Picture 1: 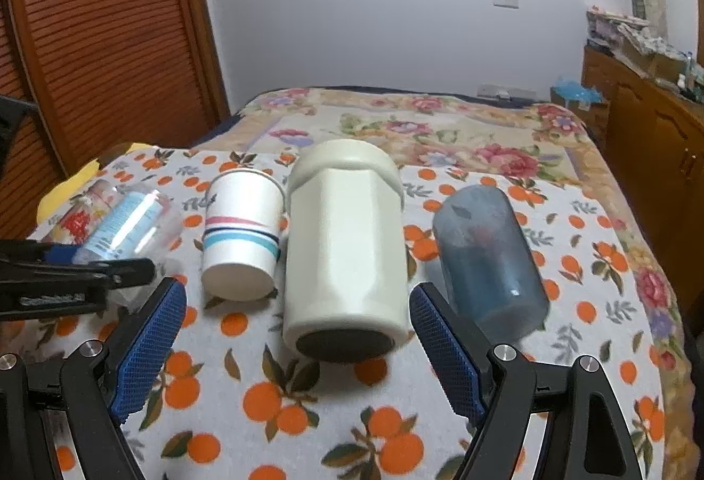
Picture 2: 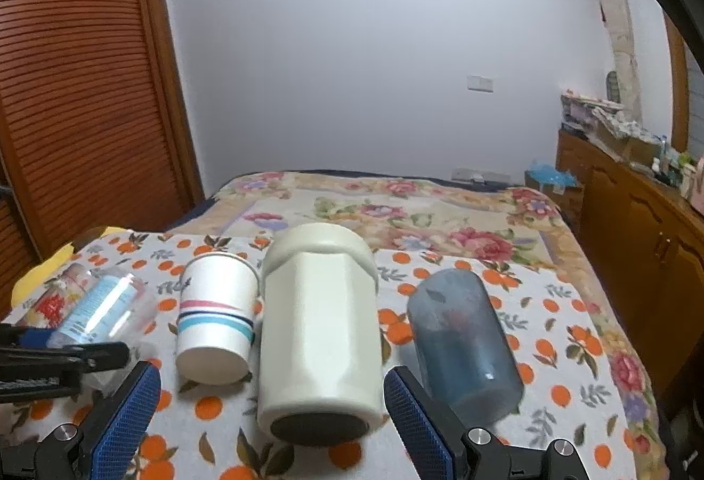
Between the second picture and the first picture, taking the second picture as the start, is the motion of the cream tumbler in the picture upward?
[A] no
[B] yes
[B] yes
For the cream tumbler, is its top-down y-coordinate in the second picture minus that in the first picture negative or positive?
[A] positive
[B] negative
[A] positive
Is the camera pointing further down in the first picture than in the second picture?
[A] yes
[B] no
[A] yes
